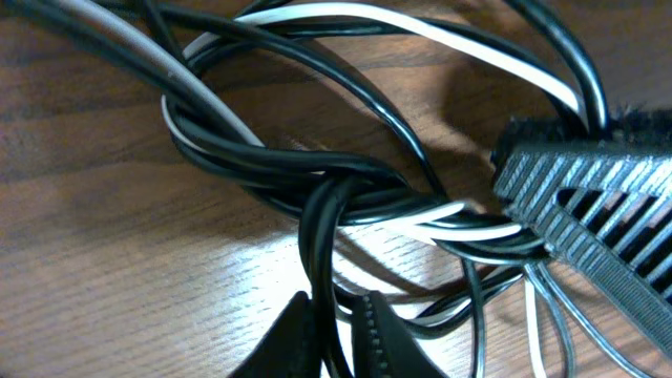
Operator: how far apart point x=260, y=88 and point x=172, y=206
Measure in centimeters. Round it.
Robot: 4 cm.
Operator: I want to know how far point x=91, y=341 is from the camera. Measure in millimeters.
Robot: 108 mm.
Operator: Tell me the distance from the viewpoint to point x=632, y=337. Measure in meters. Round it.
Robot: 0.18 m.
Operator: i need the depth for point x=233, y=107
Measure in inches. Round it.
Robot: 4 in.
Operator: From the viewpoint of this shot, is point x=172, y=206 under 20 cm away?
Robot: Yes.
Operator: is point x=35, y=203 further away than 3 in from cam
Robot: Yes.
